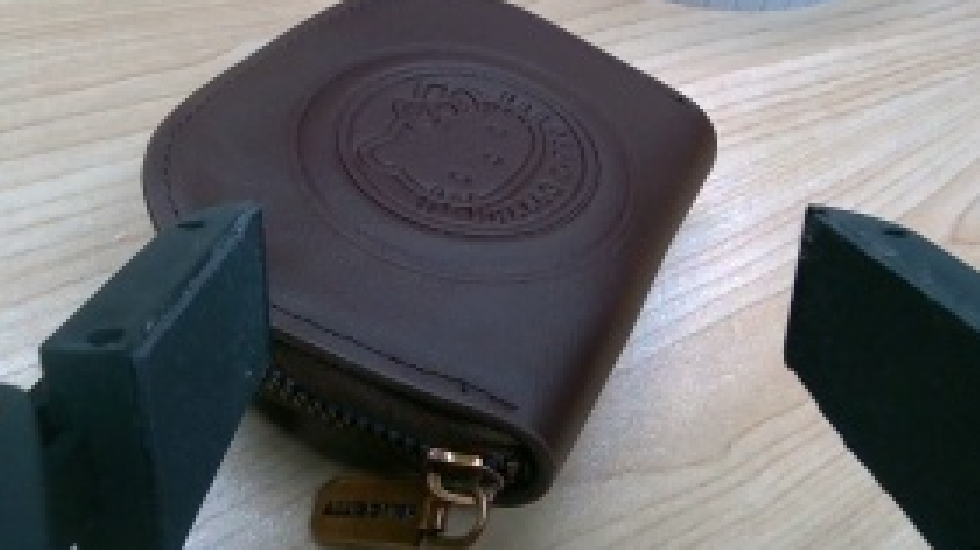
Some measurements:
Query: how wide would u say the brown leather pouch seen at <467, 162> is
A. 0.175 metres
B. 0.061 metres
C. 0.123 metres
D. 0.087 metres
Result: D
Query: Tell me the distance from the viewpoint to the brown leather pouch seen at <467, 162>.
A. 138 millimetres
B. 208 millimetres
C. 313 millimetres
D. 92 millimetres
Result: A
